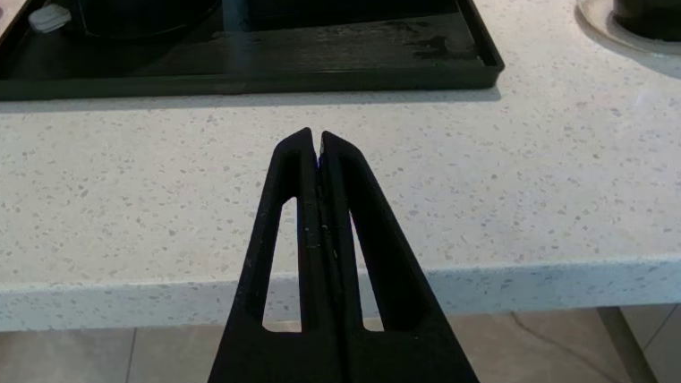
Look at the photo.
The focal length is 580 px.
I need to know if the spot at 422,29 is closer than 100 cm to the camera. Yes.
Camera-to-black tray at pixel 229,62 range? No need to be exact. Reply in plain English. That's 41 cm.
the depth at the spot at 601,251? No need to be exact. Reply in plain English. It's 31 cm away.
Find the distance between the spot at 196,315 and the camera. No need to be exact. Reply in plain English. 29 cm, roughly.
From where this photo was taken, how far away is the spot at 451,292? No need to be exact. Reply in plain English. Depth: 30 cm.
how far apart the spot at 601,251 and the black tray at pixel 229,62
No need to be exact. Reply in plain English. It comes to 27 cm.
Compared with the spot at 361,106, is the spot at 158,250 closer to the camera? Yes.
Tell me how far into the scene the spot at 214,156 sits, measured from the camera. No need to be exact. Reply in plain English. I'd estimate 34 cm.
